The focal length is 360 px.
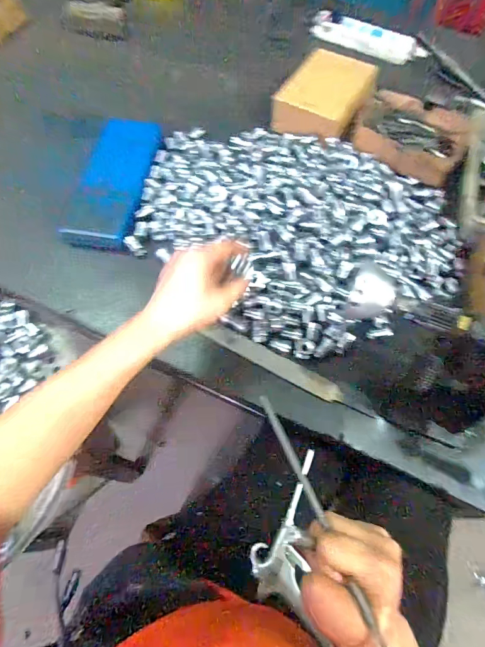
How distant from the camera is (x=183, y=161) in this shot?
0.60 meters

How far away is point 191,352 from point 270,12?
30.20 inches

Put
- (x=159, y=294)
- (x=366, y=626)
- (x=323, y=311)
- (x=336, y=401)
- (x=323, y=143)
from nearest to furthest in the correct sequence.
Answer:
(x=366, y=626) < (x=159, y=294) < (x=336, y=401) < (x=323, y=311) < (x=323, y=143)

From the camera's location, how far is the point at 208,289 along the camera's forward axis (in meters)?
0.34

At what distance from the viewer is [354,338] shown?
0.44 m

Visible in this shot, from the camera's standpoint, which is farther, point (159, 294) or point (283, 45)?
point (283, 45)

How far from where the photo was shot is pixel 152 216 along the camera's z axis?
0.53 meters

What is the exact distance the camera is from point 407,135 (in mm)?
609

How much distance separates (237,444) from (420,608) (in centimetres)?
26.0

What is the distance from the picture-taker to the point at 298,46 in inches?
31.34

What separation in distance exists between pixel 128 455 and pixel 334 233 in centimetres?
38.5

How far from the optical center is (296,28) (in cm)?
78.0

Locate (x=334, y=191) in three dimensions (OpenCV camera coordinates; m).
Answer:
(0.138, -0.199, 0.544)

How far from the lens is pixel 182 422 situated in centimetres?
44.7

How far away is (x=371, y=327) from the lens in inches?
17.85

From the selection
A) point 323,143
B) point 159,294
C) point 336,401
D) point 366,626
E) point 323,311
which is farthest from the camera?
point 323,143

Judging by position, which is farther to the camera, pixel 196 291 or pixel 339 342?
pixel 339 342

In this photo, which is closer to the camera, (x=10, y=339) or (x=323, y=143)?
(x=10, y=339)

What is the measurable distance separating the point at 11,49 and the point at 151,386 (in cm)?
80.8

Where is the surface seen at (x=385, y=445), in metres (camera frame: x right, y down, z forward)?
(0.166, 0.141, 0.408)

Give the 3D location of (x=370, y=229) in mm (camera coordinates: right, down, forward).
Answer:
(180, -132, 505)

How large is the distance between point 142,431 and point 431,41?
93.5 centimetres

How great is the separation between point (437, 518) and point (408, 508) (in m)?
0.03
